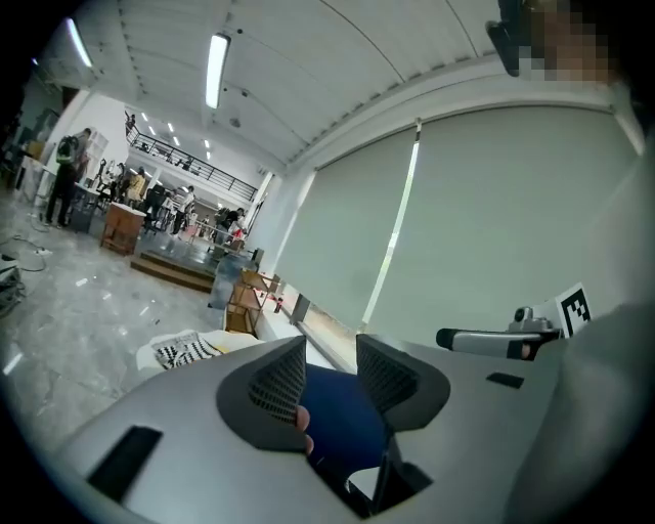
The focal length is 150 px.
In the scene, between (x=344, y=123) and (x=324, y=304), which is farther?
(x=344, y=123)

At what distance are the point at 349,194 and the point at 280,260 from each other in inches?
51.37

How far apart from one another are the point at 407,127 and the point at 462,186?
95.7 cm

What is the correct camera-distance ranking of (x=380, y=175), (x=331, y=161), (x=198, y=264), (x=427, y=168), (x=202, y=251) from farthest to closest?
1. (x=202, y=251)
2. (x=198, y=264)
3. (x=331, y=161)
4. (x=380, y=175)
5. (x=427, y=168)

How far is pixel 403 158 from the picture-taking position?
3.496 ft

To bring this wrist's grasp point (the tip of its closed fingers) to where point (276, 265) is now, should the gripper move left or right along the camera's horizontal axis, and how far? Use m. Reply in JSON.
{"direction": "left", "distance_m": 0.766}

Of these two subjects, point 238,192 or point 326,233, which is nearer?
point 326,233

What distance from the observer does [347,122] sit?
147.6 centimetres

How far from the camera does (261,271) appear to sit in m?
2.16

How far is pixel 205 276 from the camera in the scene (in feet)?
7.57

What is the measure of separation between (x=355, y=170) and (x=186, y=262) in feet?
10.45

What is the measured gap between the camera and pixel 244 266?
6.366 ft

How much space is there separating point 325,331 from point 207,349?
990mm

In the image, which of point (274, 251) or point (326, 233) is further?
point (274, 251)

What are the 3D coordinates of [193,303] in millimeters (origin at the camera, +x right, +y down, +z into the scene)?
(-1772, 558, 1626)

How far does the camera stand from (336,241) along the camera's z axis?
4.444 ft

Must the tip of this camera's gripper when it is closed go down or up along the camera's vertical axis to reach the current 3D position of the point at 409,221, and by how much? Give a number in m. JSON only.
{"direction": "up", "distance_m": 0.302}

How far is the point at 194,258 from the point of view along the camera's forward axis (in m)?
2.68

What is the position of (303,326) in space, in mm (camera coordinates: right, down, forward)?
(-243, 647, 1441)

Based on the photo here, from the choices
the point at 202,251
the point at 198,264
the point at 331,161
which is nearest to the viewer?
the point at 331,161

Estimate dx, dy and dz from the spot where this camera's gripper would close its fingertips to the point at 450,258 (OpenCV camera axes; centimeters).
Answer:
(60.0, -6.8, 53.9)

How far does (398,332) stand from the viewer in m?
0.72

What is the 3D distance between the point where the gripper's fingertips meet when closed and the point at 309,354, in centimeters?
118.8

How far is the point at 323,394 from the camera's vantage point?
0.30m

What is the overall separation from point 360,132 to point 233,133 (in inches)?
100.30

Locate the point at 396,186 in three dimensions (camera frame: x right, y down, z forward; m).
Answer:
(0.514, -0.562, 1.041)

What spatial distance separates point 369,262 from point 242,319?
1.76m
